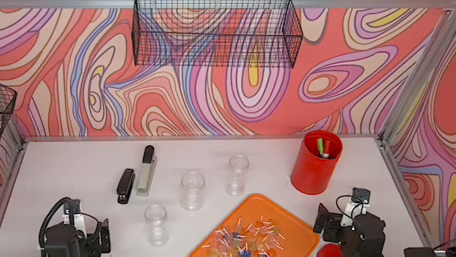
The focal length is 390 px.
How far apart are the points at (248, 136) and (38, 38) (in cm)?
68.4
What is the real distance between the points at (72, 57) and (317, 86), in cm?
70.1
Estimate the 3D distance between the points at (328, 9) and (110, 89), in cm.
62.0
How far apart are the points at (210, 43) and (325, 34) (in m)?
0.30
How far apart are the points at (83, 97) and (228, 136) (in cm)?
47.0
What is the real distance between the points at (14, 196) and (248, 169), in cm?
65.9
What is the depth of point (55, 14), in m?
0.96
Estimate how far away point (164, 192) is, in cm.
108.6
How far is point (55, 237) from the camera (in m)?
0.73
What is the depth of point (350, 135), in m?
1.27
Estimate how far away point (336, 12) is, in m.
0.97
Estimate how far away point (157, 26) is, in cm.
99.1
